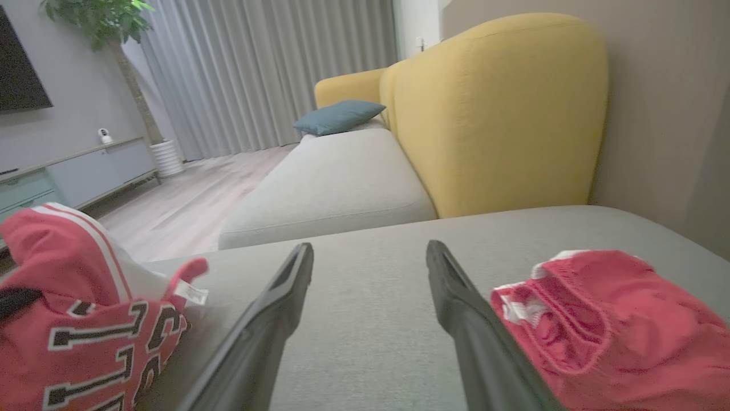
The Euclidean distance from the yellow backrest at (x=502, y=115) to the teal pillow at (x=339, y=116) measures 133 cm.
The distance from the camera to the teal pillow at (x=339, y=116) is 168 cm.
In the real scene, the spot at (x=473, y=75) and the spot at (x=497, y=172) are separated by 18 cm, point to point.
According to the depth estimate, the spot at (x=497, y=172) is 55 cm from the camera.
